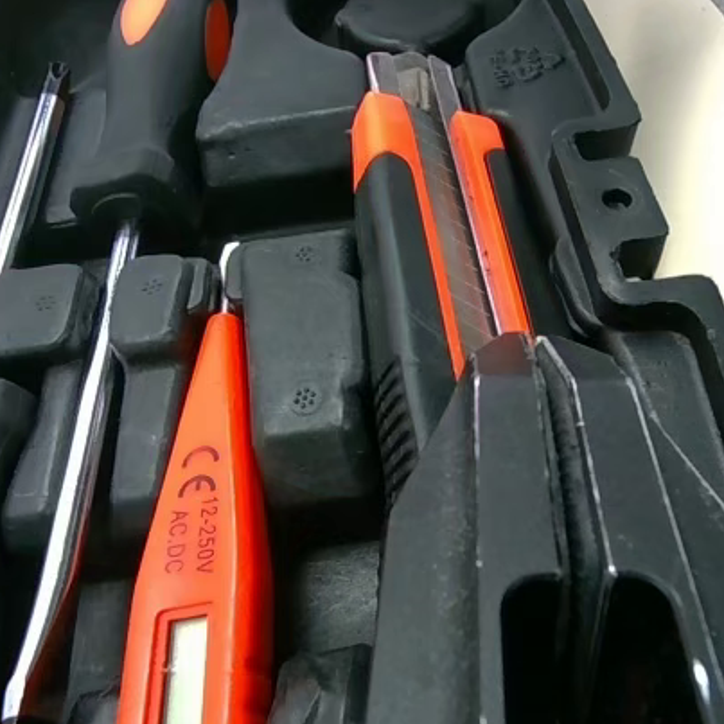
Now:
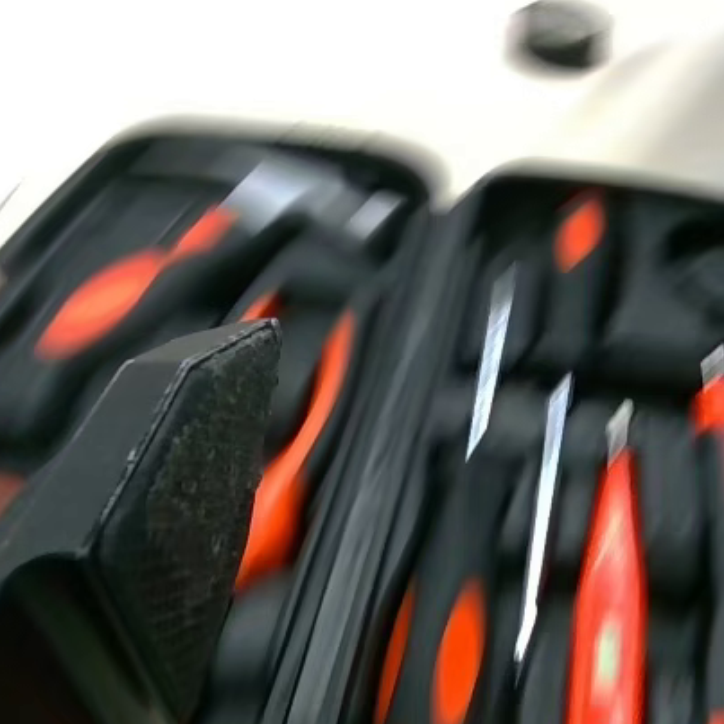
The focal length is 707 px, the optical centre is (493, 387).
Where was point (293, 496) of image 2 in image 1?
out of view
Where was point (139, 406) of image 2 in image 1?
on the gripper
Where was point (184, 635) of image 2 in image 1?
on the gripper
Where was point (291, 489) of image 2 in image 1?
out of view
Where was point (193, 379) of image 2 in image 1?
on the gripper
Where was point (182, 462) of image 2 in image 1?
on the gripper
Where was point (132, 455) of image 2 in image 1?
on the gripper
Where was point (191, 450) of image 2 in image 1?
on the gripper
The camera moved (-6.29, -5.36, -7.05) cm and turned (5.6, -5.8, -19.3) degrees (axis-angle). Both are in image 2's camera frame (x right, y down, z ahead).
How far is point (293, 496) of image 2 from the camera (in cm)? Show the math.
Match in image 1: out of view, so can't triangulate
Depth ~ 18.9 cm
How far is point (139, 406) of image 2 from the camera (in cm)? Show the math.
Match in image 1: it moves with the camera, so can't triangulate
Depth ~ 6.5 cm
